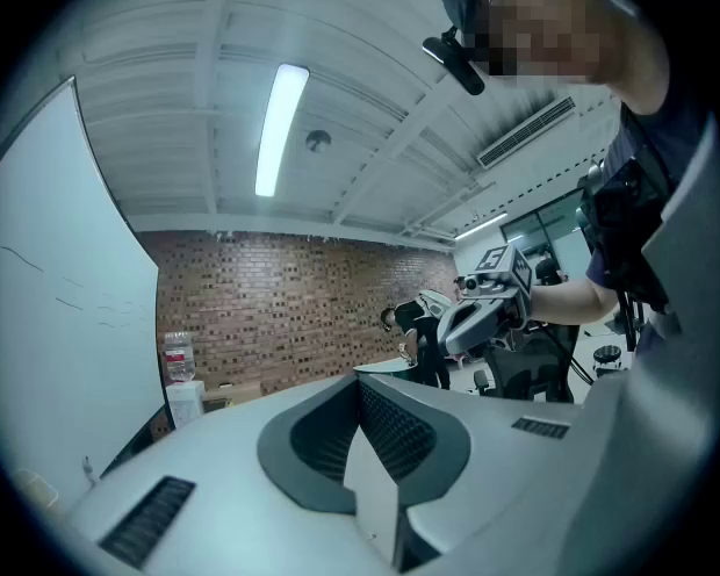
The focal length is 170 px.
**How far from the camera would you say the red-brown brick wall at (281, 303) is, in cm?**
Approx. 191 cm.

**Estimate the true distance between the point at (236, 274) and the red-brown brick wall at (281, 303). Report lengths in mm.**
Approx. 609 mm.

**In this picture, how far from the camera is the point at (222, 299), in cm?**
Approx. 157 cm.

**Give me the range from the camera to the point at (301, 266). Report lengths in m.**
Approx. 2.15 m.

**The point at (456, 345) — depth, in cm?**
Approx. 19 cm.

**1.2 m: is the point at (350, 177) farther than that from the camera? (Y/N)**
Y.

